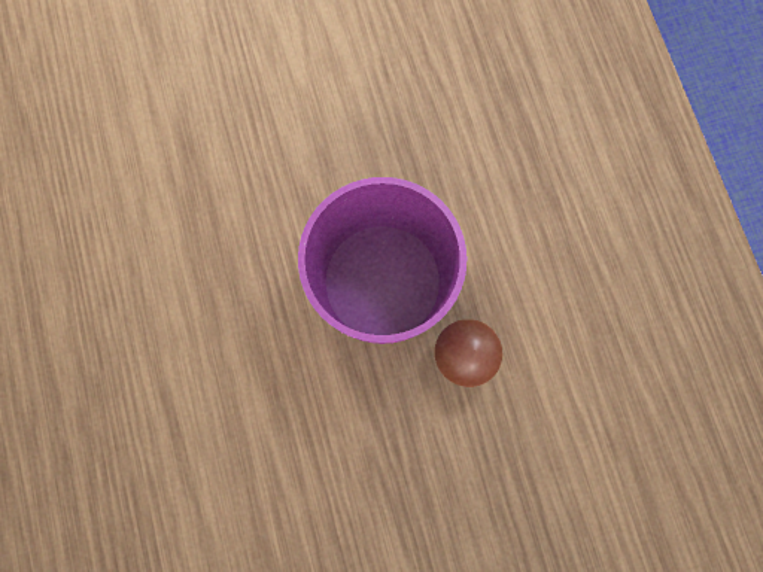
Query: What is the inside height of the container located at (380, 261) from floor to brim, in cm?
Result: 7.6
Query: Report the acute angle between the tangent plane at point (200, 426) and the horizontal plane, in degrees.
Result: 0
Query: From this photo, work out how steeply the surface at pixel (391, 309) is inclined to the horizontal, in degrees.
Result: 0
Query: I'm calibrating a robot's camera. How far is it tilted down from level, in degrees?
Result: 81
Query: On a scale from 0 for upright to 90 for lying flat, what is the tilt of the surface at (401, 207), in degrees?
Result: 2
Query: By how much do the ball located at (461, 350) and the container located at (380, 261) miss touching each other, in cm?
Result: 0.9
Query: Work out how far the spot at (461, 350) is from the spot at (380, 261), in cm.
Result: 8.5
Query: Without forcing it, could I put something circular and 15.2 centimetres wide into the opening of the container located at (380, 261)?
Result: no
